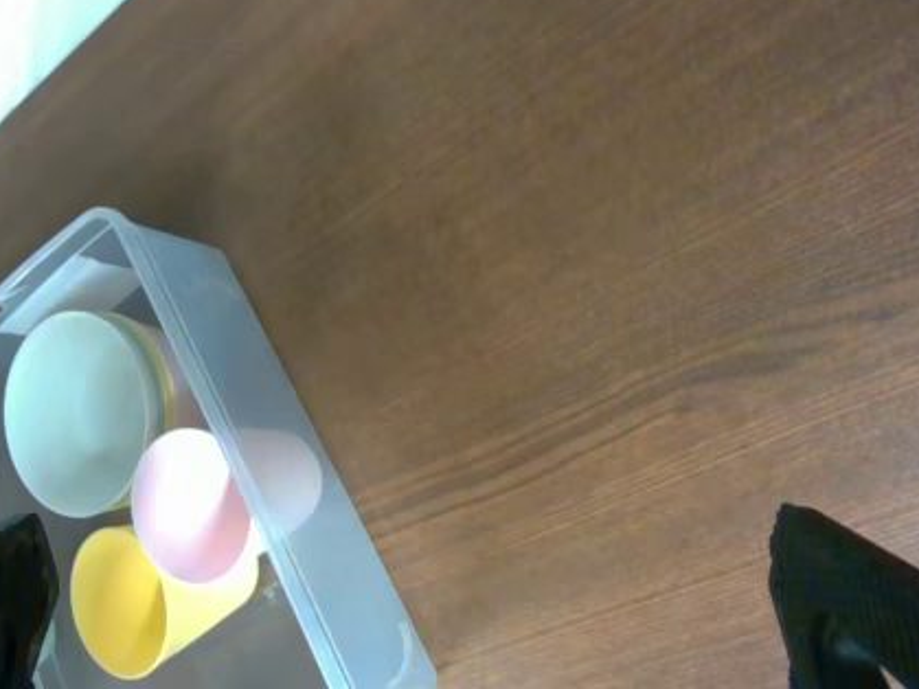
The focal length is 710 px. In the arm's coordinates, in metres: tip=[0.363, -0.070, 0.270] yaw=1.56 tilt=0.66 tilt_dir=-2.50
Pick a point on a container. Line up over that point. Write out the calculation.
Container: at (321, 633)
Where the gripper would land: (642, 406)
Gap right in the picture ~ -0.128 m
Gap up in the picture ~ -0.098 m
Picture right, in the arm's axes = (cos(yaw), sin(yaw)) = (cos(1.56), sin(1.56)) = (0.011, 1.000)
Picture up, in the arm's axes = (-sin(yaw), cos(yaw)) = (-1.000, 0.011)
Move = gap right * picture right + gap up * picture up = -0.128 * (0.011, 1.000) + (-0.098) * (-1.000, 0.011) = (0.097, -0.129) m
New position = tip + move = (0.363, -0.070) + (0.097, -0.129) = (0.460, -0.199) m
Length of the move = sqrt(0.097**2 + (-0.129)**2) = 0.161 m
Lined up already (within 0.02 m)? 0.161 >= 0.02, so no
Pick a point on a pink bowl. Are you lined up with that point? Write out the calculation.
Pink bowl: at (189, 505)
Where the gripper would land: (642, 406)
Gap right in the picture ~ -0.201 m
Gap up in the picture ~ -0.049 m
Picture right, in the arm's axes = (cos(yaw), sin(yaw)) = (cos(1.56), sin(1.56)) = (0.011, 1.000)
Picture up, in the arm's axes = (-sin(yaw), cos(yaw)) = (-1.000, 0.011)
Move = gap right * picture right + gap up * picture up = -0.201 * (0.011, 1.000) + (-0.049) * (-1.000, 0.011) = (0.047, -0.202) m
New position = tip + move = (0.363, -0.070) + (0.047, -0.202) = (0.410, -0.272) m
Length of the move = sqrt(0.047**2 + (-0.202)**2) = 0.207 m
Lined up (within 0.02 m)? 0.207 >= 0.02, so no
